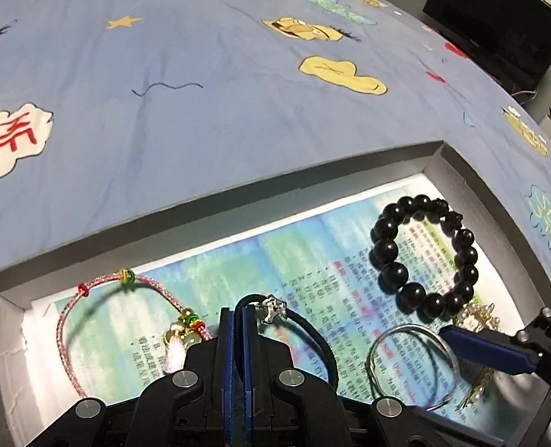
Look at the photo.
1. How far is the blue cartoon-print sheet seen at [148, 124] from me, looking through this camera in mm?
194 mm
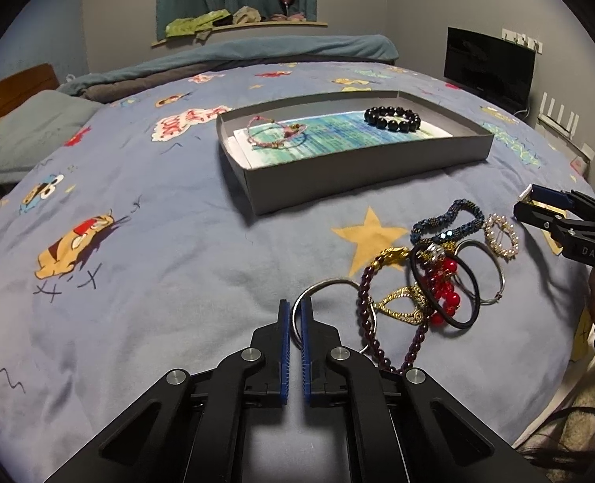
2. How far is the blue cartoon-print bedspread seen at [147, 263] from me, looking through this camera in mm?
131 mm
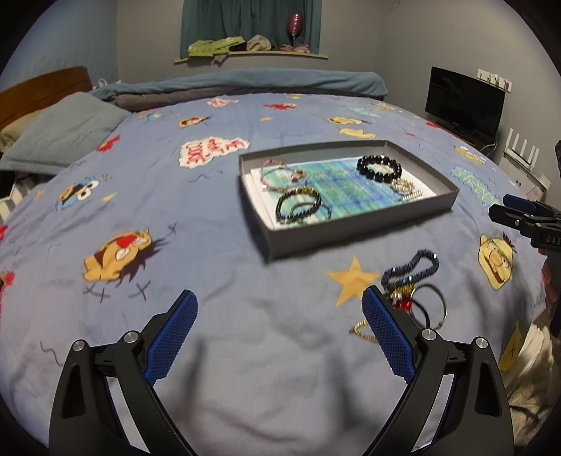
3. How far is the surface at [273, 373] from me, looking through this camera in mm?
131 mm
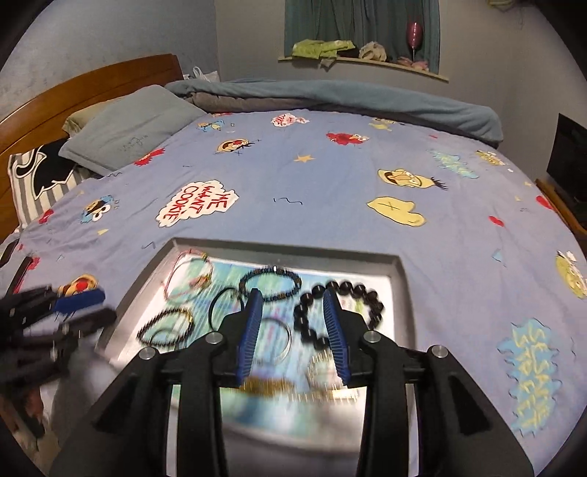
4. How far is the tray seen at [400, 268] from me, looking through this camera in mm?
213 mm
